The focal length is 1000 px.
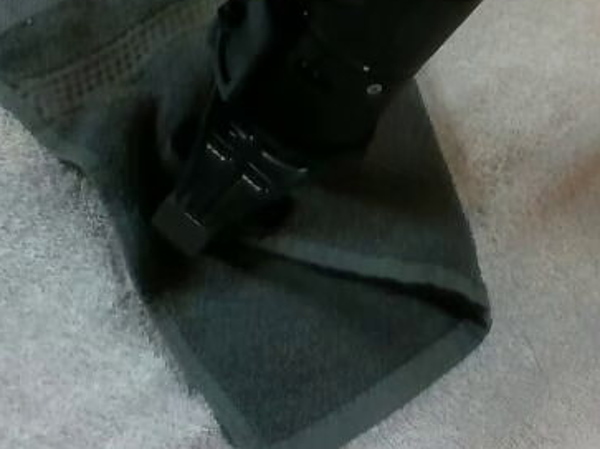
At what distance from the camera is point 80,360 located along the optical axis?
0.397 metres

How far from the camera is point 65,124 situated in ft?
1.514

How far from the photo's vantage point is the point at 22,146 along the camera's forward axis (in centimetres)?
45.1

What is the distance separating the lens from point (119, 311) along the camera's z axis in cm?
41.3

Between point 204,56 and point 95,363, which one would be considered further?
point 204,56

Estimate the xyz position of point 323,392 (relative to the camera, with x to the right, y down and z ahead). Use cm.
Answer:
(0.9, 6.9, 41.1)

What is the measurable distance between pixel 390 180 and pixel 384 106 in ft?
0.426

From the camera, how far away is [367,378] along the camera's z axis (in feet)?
1.376

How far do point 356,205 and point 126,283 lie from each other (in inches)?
4.39

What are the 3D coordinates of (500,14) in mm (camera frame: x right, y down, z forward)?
(115, -120, 582)

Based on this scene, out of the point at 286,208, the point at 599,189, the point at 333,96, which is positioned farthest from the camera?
the point at 599,189

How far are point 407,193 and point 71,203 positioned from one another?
0.501ft

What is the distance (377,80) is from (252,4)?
0.158 ft

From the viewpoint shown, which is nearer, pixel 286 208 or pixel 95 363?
pixel 95 363

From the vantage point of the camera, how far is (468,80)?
543 mm

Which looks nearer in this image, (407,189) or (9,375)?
(9,375)

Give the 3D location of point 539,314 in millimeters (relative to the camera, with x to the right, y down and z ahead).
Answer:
(112, 42, 462)

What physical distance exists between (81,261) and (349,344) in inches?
4.55

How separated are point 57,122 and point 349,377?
17.2 cm

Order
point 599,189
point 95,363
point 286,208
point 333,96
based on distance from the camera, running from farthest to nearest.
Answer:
1. point 599,189
2. point 286,208
3. point 95,363
4. point 333,96

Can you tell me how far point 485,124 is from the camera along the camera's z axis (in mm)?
526

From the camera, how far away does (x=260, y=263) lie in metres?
0.440

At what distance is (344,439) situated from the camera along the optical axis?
401 mm
